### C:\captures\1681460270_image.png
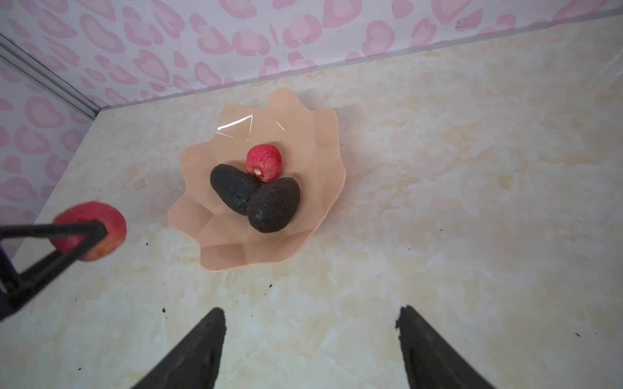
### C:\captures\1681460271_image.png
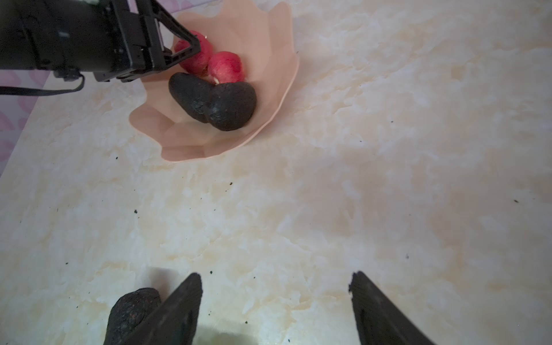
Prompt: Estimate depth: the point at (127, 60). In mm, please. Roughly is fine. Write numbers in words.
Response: one hundred ninety-one millimetres

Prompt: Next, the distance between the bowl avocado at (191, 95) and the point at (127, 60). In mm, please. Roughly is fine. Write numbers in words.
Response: eighty-two millimetres

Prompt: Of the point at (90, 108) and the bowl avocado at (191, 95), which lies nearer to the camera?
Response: the bowl avocado at (191, 95)

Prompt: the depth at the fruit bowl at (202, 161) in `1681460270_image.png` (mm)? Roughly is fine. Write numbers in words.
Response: three hundred forty millimetres

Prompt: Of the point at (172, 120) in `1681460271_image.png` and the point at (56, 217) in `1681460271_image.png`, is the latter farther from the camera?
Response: yes

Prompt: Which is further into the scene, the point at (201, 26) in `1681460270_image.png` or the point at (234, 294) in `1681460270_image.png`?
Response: the point at (201, 26) in `1681460270_image.png`

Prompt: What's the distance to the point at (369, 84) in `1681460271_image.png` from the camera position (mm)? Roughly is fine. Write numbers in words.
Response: two hundred sixty millimetres

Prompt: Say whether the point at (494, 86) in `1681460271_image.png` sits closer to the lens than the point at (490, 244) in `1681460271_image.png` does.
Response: no

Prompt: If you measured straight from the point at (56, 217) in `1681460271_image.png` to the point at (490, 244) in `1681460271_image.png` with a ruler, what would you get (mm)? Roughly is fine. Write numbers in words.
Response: six hundred seventeen millimetres

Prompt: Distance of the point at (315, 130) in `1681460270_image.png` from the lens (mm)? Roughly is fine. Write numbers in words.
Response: three hundred fifteen millimetres

